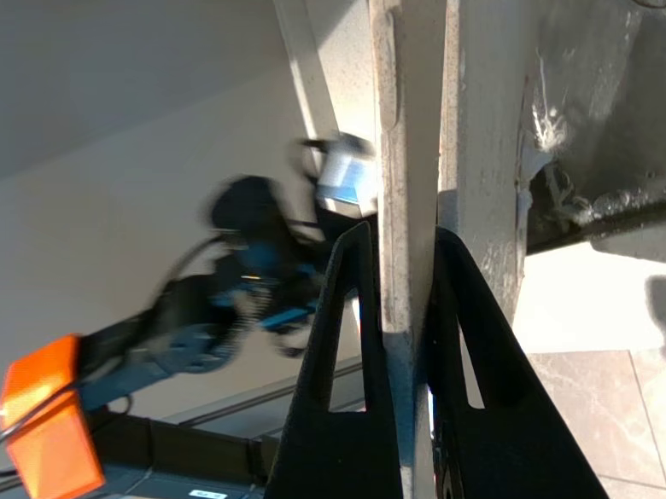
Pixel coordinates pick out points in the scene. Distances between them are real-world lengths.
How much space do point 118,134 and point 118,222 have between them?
0.122 m

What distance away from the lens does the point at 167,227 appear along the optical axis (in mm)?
767

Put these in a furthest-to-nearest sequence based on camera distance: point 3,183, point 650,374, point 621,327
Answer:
point 650,374
point 3,183
point 621,327

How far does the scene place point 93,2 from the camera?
29.97 inches

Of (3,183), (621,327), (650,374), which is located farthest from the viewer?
(650,374)

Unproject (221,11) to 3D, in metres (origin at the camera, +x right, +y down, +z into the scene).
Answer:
(-0.171, -0.367, 0.857)

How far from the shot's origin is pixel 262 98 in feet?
2.863

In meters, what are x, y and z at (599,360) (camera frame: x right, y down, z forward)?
(0.747, 0.311, 1.510)

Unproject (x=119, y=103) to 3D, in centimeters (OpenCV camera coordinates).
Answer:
(-29.2, -19.9, 76.1)

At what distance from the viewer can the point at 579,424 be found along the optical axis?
5.234ft

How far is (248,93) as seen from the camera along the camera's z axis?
862 millimetres

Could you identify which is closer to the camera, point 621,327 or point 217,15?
point 621,327

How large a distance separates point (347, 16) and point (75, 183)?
0.451m

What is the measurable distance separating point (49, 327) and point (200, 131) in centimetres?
33.8

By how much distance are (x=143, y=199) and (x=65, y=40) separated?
0.754ft

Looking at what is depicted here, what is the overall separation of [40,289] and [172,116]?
0.297 metres

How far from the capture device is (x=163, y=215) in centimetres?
76.6

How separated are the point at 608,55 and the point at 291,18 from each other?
1.651ft

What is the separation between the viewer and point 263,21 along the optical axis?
2.929ft

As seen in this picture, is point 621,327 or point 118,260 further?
point 118,260

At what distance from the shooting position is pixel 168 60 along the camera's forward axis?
806 millimetres

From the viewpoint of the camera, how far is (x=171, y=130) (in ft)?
2.598
